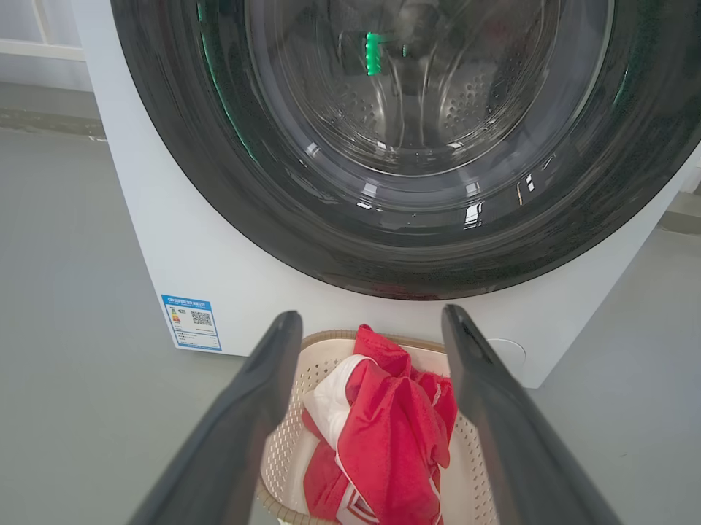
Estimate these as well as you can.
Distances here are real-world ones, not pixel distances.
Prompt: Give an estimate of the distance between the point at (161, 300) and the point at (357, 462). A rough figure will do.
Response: 0.32 metres.

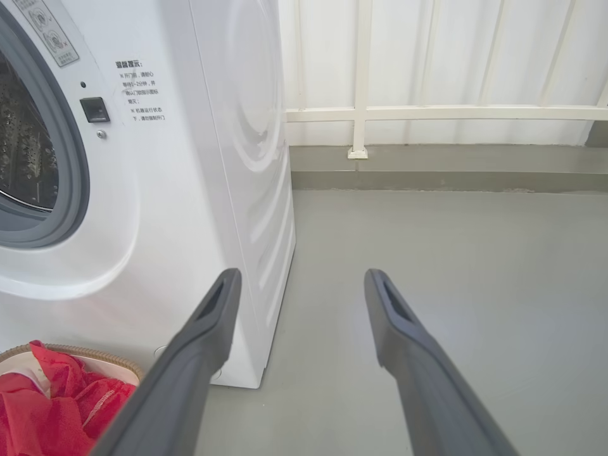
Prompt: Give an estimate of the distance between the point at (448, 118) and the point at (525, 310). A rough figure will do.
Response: 0.60 metres.

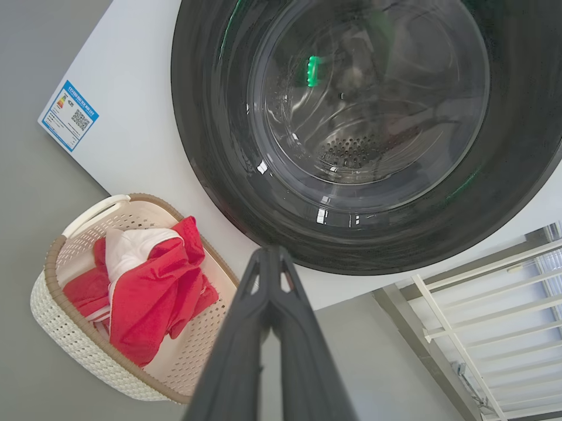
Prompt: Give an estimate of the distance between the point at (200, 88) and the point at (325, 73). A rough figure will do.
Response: 0.16 metres.

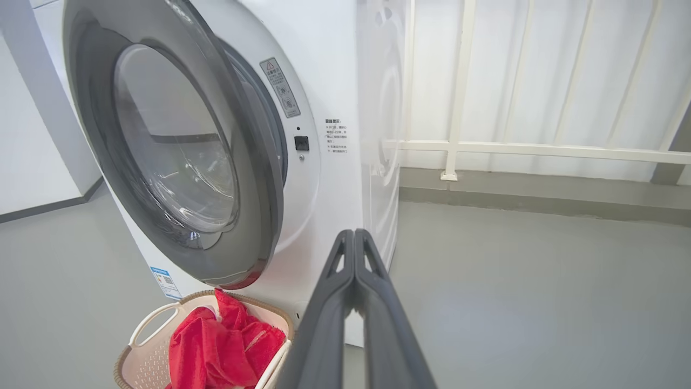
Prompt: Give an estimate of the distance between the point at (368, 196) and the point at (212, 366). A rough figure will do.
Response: 0.37 metres.

